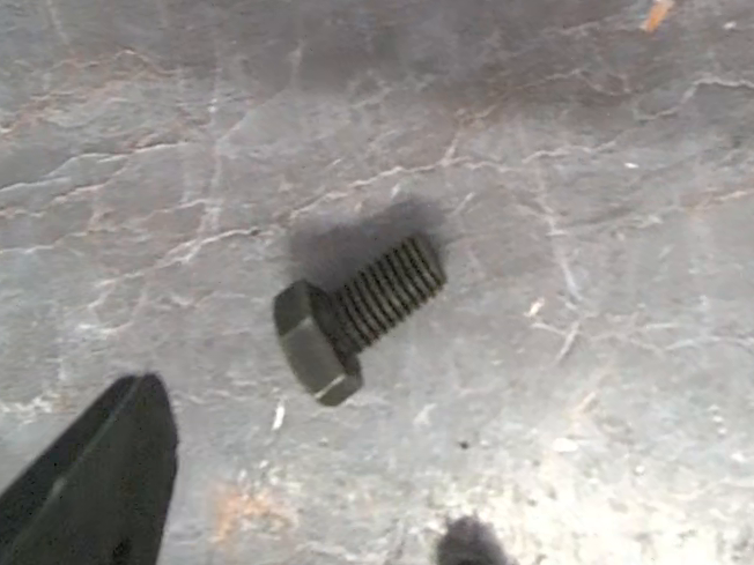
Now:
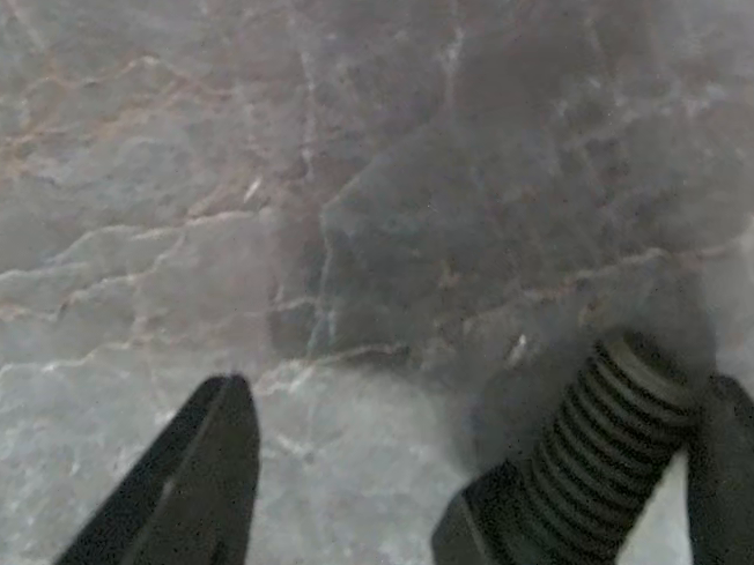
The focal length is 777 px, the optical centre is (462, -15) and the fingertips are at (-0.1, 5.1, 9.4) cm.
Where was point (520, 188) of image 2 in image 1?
[328, 131]
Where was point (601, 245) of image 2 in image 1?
[369, 165]
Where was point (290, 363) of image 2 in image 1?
[186, 243]
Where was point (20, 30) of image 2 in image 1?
[54, 32]
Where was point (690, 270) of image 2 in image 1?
[416, 179]
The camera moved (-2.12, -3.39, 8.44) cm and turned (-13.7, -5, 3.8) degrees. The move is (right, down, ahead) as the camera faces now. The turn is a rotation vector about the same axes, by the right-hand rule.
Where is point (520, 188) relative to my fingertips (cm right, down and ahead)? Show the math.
Same point in image 1: (328, 131)
Lens distortion: small
Corrected for the turn = (328, 131) rotated by (13.7, 5, -3.8) degrees = (402, -51)
Disparity in y = -51 - 188 = -239 px
Pixels from centre = -51 - (-15) = -36 px
Depth = (focal length * move down - pixels from centre * move ahead) / disparity = (777 * (-3.39) - (-36) * 8.44) / (-239) = (-2634.03 - (-303.84)) / (-239) = -2330.19 / (-239) = 9.7 cm
Right of the camera = (x - centre x) * depth / focal length = (520 - 462) * 9.7 / 777 = 0.7 cm
Down from the camera = (y - centre y) * depth / focal length = (188 - (-15)) * 9.7 / 777 = 2.5 cm
Offset = (right, down, depth) - fingertips = (0.7, 2.5, 9.7) - (-0.1, 5.1, 9.4) = (0.8, -2.6, 0.3) cm
Would the fingertips close on that exact spot? no
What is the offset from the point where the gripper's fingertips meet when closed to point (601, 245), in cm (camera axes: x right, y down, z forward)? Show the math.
Same point in image 1: (369, 165)
Lens distortion: small
Corrected for the turn = (369, 165) rotated by (13.7, 5, -3.8) degrees = (445, -21)
Disparity in y = -21 - 245 = -266 px
Pixels from centre = -21 - (-15) = -6 px
Depth = (focal length * move down - pixels from centre * move ahead) / disparity = (777 * (-3.39) - (-6) * 8.44) / (-266) = (-2634.03 - (-50.64)) / (-266) = -2583.39 / (-266) = 9.7 cm
Right of the camera ≈ 1.7 cm
Down from the camera ≈ 3.0 cm
Offset = (right, down, depth) - fingertips = (1.7, 3.0, 9.7) - (-0.1, 5.1, 9.4) = (1.8, -2.1, 0.3) cm
Would the fingertips close on that exact spot? maybe
